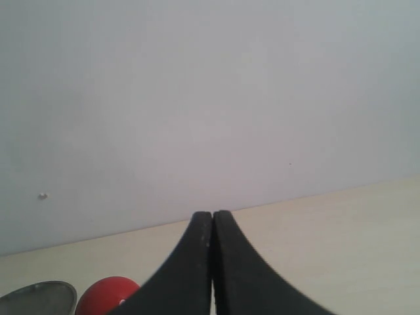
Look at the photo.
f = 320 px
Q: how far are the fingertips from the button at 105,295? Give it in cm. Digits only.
35.4
